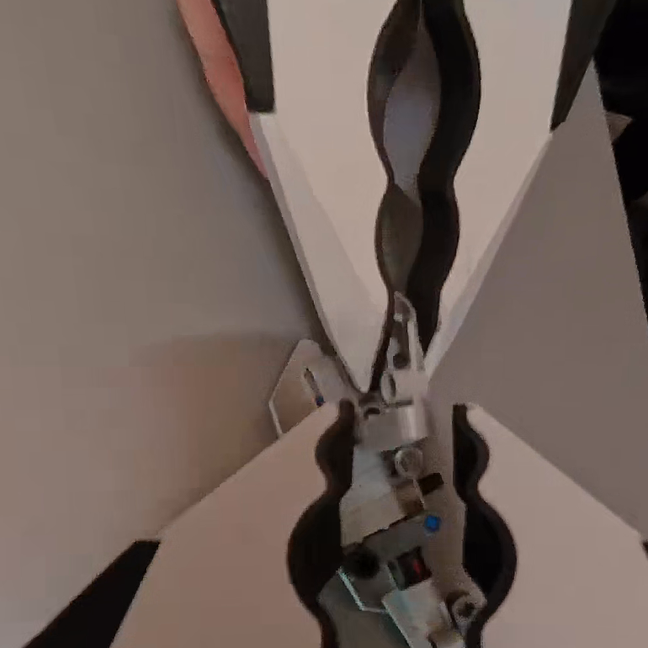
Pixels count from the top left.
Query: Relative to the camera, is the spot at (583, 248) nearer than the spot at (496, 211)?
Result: no
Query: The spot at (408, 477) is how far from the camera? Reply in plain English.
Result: Measured from the camera, the spot at (408, 477) is 17.4 cm away.
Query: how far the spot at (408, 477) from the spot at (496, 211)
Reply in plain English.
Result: The estimated distance from the spot at (496, 211) to the spot at (408, 477) is 6.9 cm.
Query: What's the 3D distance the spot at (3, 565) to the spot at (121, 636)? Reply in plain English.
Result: The Euclidean distance from the spot at (3, 565) to the spot at (121, 636) measures 9.1 cm.
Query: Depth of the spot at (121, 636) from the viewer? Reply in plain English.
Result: The spot at (121, 636) sits 7.7 cm from the camera.
